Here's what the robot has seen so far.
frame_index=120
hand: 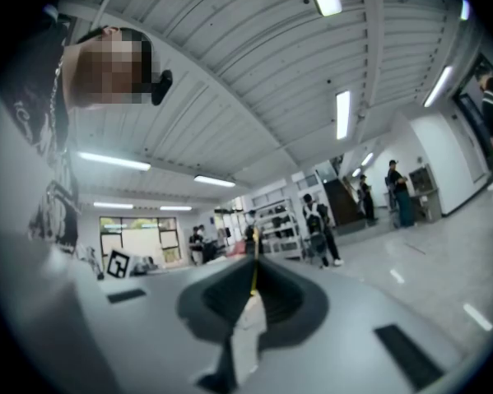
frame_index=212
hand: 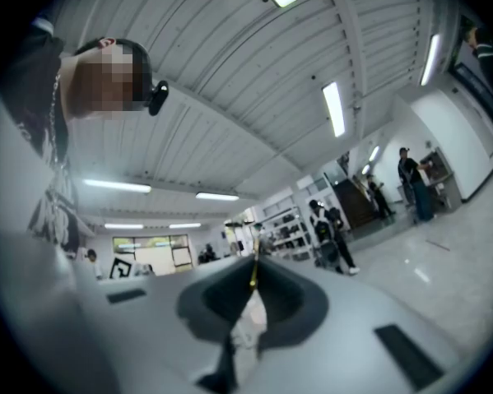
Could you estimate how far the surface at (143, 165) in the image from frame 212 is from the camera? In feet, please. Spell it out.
six feet
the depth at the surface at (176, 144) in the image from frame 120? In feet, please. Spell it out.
seven feet
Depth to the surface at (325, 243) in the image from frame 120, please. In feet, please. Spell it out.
seven feet
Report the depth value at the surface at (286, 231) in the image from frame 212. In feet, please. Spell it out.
thirteen feet
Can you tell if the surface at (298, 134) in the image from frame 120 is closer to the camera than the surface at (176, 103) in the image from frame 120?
no
